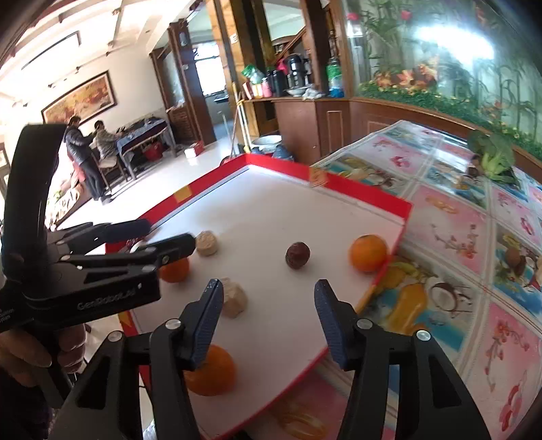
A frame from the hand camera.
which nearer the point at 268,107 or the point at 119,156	the point at 268,107
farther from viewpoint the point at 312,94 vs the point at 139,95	the point at 139,95
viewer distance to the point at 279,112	1.5m
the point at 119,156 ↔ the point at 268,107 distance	2.5m
